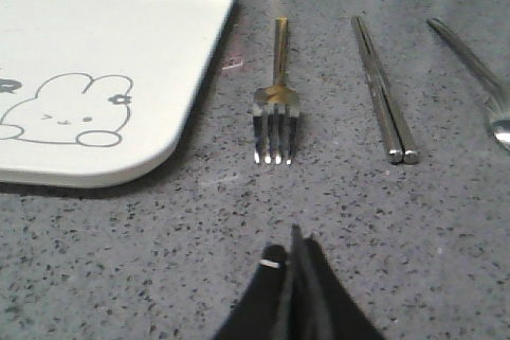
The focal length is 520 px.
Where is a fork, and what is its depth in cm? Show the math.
Position in the image: (274, 102)
Endpoints: (255, 91), (294, 91)
Size in the image = 294 − 255 = 39 px
Actual size ≈ 2.0 cm
Depth = focal length × actual size ÷ size in the image = 520 × 2.0 ÷ 39 = 26.7 cm
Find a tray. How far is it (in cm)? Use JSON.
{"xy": [79, 61], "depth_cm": 31.1}
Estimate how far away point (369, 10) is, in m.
0.42
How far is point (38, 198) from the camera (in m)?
0.21
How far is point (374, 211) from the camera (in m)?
0.22
